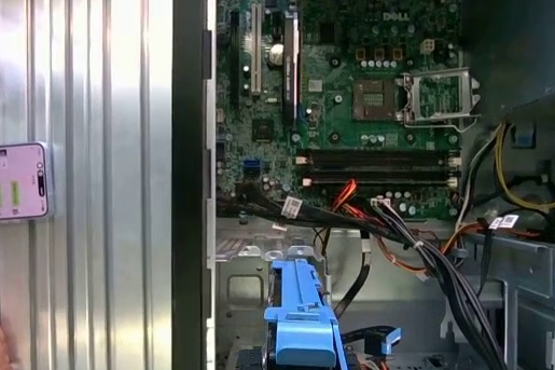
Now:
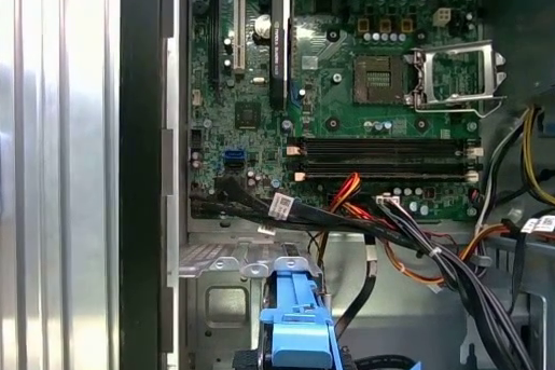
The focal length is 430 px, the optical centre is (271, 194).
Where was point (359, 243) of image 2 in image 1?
[356, 238]
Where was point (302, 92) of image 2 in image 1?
[309, 110]
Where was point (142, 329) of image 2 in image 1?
[189, 299]
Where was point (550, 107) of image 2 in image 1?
[520, 122]
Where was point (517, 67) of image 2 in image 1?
[491, 89]
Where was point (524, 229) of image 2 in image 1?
[491, 226]
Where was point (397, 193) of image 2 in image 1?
[388, 196]
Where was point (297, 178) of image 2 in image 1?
[305, 183]
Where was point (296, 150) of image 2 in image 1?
[304, 160]
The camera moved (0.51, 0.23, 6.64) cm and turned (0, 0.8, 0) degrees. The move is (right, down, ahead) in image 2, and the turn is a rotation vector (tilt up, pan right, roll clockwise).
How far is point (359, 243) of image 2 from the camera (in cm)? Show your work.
Same point in image 1: (356, 238)
Lens distortion: small
Without the rotation = (356, 238) rotated by (0, -0.8, 0) degrees = (350, 238)
Shift in x = 350 - 359 = -9 px, too small to triangulate
Depth ~ 37.5 cm
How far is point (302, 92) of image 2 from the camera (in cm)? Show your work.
Same point in image 1: (309, 110)
Lens distortion: small
Without the rotation = (309, 110) rotated by (0, -0.8, 0) degrees = (303, 110)
Shift in y = 110 - 92 = 18 px
Pixels from centre = 110 - 194 = -84 px
Depth = (focal length * move down - pixels from centre * move ahead) / shift = (430 * 0.23 - (-84) * 6.64) / 18 = (98.9 - (-557.76)) / 18 = 656.66 / 18 = 36.5 cm
